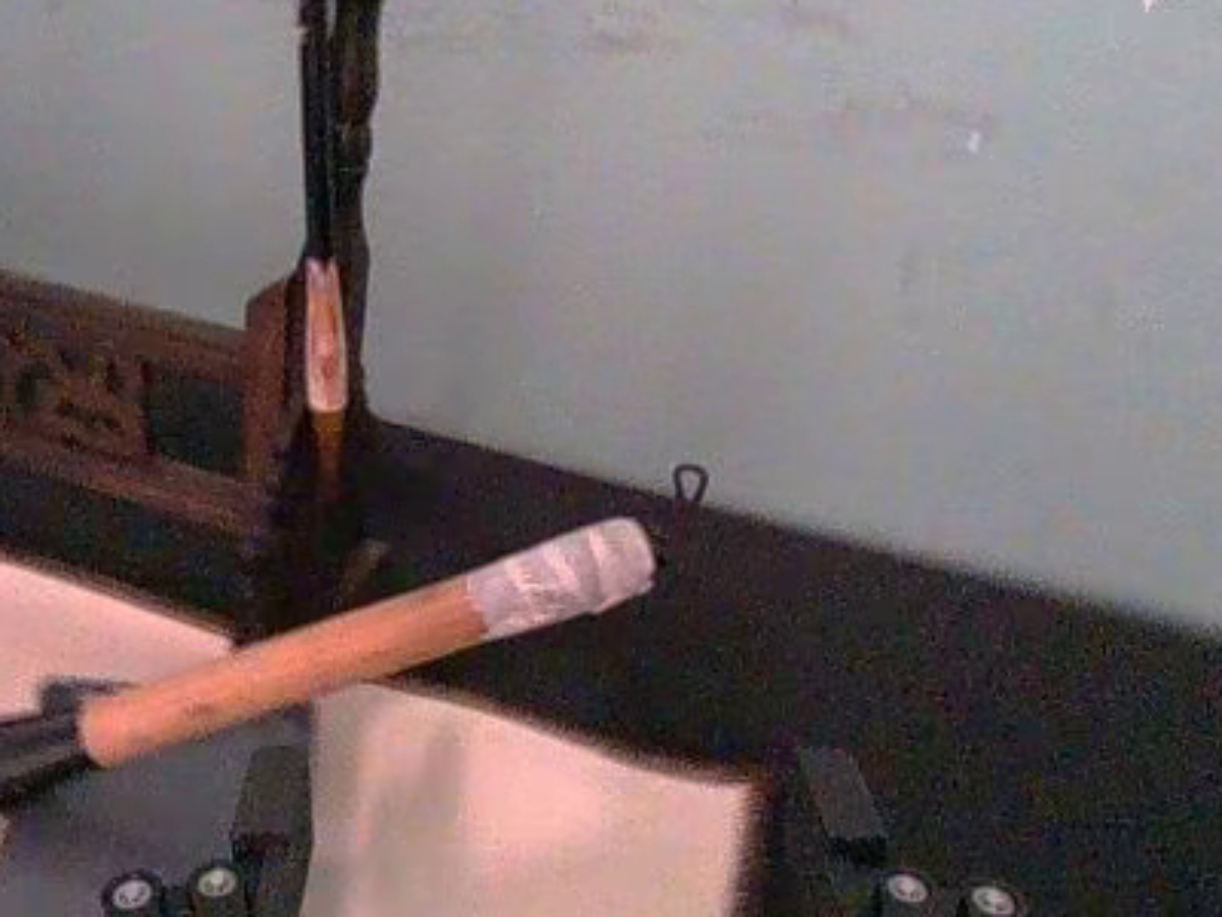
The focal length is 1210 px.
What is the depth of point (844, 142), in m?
0.403
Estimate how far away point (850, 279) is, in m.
0.423
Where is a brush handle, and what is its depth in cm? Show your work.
Pixel: (588, 570)
Endpoints: (84, 739), (649, 551)
Size in the image = √((649 − 84)² + (739 − 551)²) = 595 px
True size ≈ 11.5 cm
Depth = focal length × true size / size in the image = 1210 × 11.5 / 595 = 23.4 cm
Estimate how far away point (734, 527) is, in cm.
45.2
